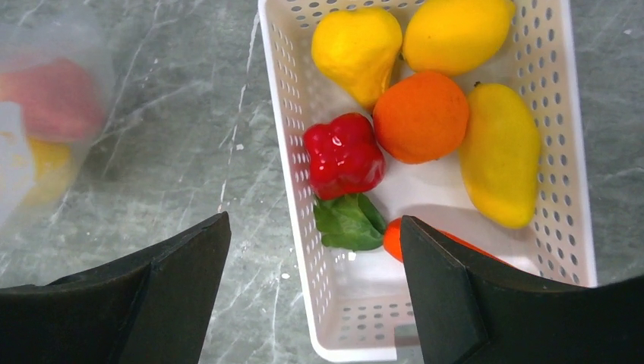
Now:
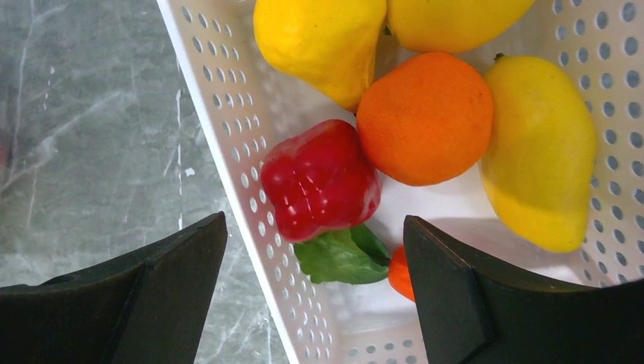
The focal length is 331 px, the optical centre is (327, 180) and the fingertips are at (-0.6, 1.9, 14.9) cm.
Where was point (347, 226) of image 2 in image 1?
[359, 190]
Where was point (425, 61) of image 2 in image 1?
[425, 76]
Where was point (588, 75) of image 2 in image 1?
[536, 100]
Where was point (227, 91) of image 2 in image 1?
[287, 82]
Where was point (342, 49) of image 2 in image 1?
[370, 61]
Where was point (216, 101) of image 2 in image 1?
[281, 84]
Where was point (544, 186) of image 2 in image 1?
[501, 170]
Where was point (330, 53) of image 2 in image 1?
[362, 62]
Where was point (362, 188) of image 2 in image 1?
[372, 161]
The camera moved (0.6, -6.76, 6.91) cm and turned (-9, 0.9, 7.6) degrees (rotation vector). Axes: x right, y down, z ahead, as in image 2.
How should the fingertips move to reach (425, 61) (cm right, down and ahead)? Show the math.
Match in image 1: (425, 76)
Lens distortion: small
With the camera's turn undone = (425, 76) rotated by (9, -0.9, -7.6) degrees = (407, 3)
Shift in y = 3 - 61 = -58 px
Pixels from centre = 3 - 180 = -177 px
Depth = (focal length * move down - pixels from centre * move ahead) / shift = (331 * (-6.76) - (-177) * 6.91) / (-58) = (-2237.56 - (-1223.07)) / (-58) = -1014.49 / (-58) = 17.5 cm
Right of the camera = (x - centre x) * depth / focal length = (425 - 327) * 17.5 / 331 = 5.2 cm
Down from the camera = (y - centre y) * depth / focal length = (61 - 180) * 17.5 / 331 = -6.3 cm
From the fingertips = (right, down, depth) - fingertips = (5.2, -6.3, 17.5) - (-0.6, 1.9, 14.9) = (5.8, -8.2, 2.6) cm
Between the fingers? no
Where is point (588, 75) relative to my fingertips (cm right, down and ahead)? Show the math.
Match in image 1: (536, 100)
Lens distortion: small
With the camera's turn undone = (536, 100) rotated by (9, -0.9, -7.6) degrees = (524, 15)
Shift in x = 524 - 588 = -64 px
Pixels from centre = 524 - 327 = 197 px
Depth = (focal length * move right - pixels from centre * move ahead) / shift = (331 * 0.6 - 197 * 6.91) / (-64) = (198.6 - 1361.27) / (-64) = -1162.67 / (-64) = 18.2 cm
Right of the camera: about 14.6 cm
Down from the camera: about -5.8 cm
From the fingertips = (right, down, depth) - fingertips = (14.6, -5.8, 18.2) - (-0.6, 1.9, 14.9) = (15.2, -7.7, 3.3) cm
Between the fingers? no
